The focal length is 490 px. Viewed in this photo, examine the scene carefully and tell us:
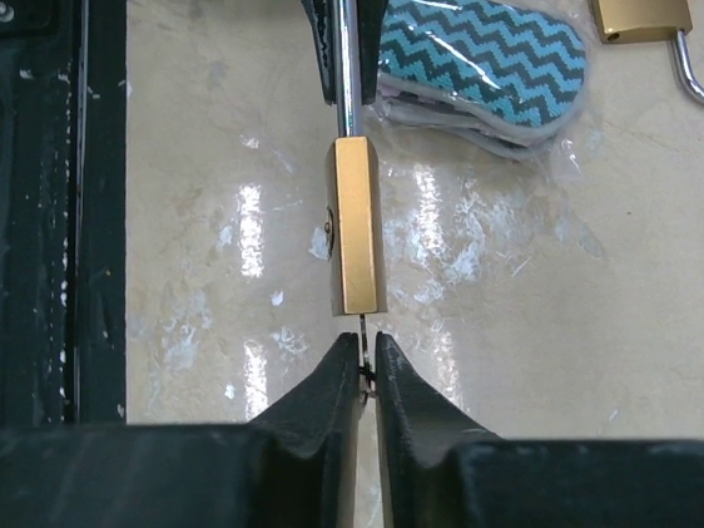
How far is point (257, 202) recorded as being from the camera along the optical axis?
0.359m

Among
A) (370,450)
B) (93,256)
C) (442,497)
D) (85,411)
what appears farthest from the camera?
(93,256)

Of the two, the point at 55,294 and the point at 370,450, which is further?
the point at 55,294

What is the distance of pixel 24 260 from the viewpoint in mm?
356

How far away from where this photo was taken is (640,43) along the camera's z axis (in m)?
0.370

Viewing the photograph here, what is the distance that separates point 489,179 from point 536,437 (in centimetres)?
33.9

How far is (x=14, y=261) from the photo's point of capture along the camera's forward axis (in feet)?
1.168

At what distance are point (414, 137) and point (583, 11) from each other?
0.552 feet

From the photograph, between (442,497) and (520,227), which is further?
(520,227)

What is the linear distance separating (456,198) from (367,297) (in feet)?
0.804

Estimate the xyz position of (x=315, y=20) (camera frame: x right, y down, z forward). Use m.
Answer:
(-0.012, -0.079, 0.163)

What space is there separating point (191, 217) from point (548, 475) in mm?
356

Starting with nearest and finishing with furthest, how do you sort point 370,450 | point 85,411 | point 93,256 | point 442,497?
point 442,497, point 370,450, point 85,411, point 93,256

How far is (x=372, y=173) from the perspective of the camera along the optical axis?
13.0 centimetres

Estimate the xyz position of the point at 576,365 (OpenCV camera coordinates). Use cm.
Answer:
(15.0, 6.8, 31.9)

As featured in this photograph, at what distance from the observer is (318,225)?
13.88 inches

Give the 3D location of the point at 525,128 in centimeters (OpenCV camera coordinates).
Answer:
(10.9, -8.5, 30.7)

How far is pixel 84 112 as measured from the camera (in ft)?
1.270

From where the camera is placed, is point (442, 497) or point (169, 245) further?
point (169, 245)

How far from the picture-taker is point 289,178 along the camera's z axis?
362mm

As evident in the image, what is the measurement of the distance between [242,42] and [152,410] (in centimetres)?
28.0

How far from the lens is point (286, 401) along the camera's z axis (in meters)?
0.092

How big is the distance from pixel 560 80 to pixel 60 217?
1.161 feet
